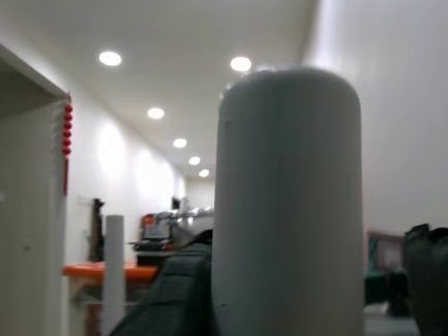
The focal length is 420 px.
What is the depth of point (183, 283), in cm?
7.6
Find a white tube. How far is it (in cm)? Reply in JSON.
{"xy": [286, 254], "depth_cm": 7.5}
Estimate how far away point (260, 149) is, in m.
0.076
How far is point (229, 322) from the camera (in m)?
0.075
